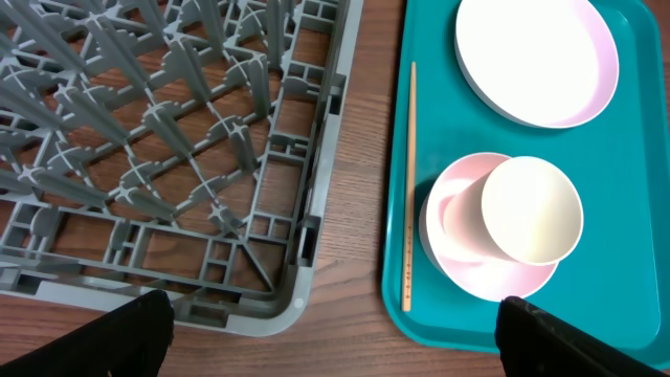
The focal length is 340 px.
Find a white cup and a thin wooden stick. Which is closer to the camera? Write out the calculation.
White cup: at (513, 221), depth ~ 23.0 cm
Thin wooden stick: at (408, 242), depth ~ 30.4 cm
Compare the depths: 23.0 < 30.4
Closer to the camera: white cup
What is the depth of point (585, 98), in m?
0.362
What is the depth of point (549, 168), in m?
0.242
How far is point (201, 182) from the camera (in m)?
0.286
